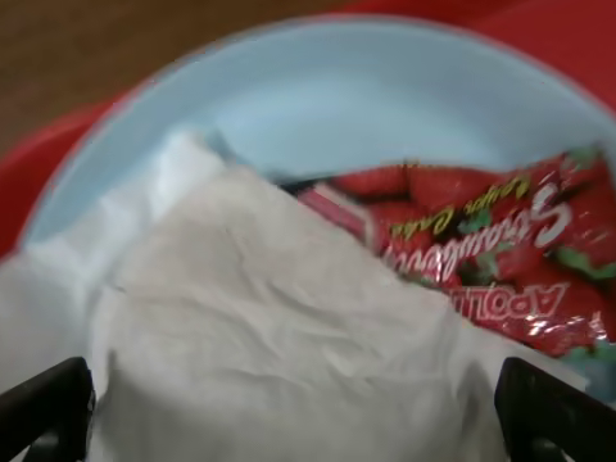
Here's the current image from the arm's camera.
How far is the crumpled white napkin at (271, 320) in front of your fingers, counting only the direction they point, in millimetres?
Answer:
about 10 millimetres
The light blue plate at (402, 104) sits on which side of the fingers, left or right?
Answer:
right
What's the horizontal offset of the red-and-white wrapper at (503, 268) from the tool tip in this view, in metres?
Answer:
right by 0.053 metres
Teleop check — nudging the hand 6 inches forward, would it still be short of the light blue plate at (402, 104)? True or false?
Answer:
false
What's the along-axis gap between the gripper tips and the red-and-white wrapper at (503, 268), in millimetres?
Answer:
about 19 millimetres
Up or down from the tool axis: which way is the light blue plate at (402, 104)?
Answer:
up
